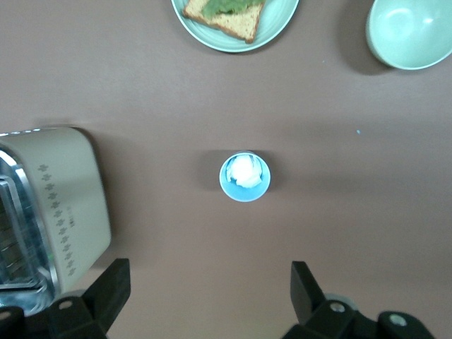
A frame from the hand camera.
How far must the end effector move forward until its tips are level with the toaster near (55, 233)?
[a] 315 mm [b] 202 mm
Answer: b
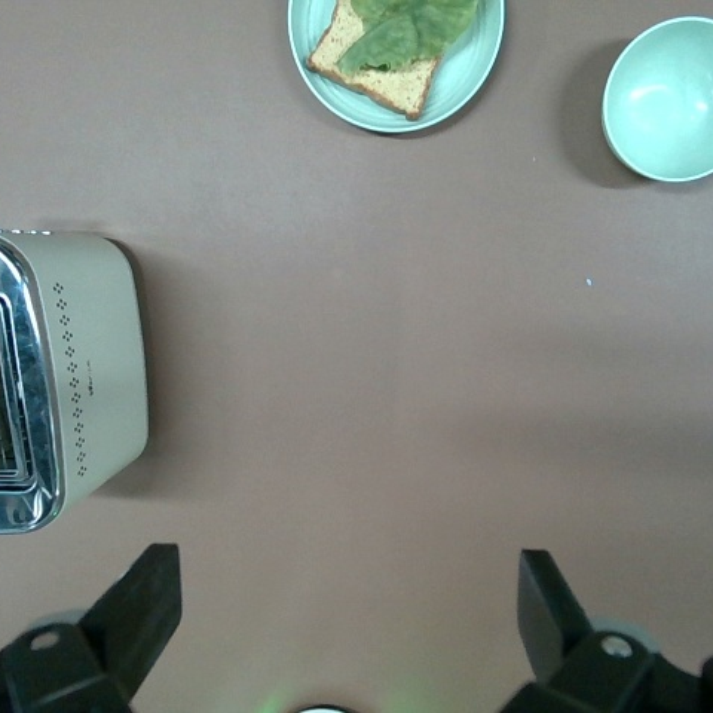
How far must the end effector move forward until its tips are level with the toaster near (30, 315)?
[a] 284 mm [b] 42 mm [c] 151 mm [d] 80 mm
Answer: a
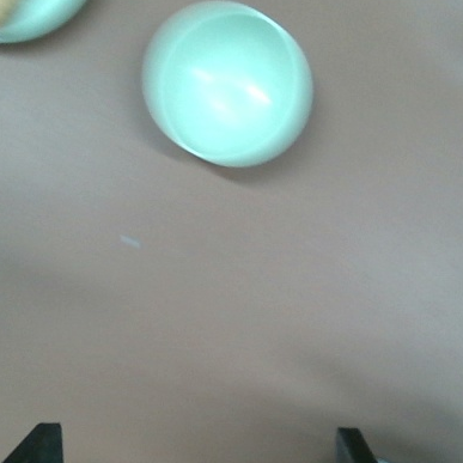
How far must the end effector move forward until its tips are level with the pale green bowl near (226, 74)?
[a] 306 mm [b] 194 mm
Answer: a
